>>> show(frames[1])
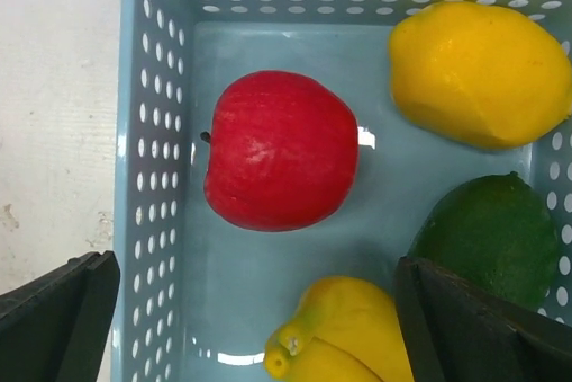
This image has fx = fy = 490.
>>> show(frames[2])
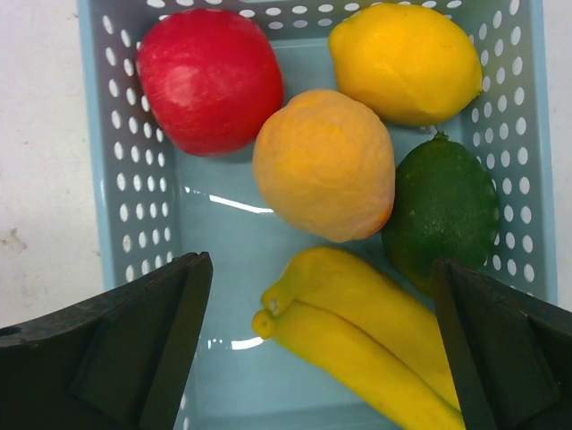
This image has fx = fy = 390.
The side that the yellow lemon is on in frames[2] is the right.
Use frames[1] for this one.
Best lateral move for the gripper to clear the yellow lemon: left.
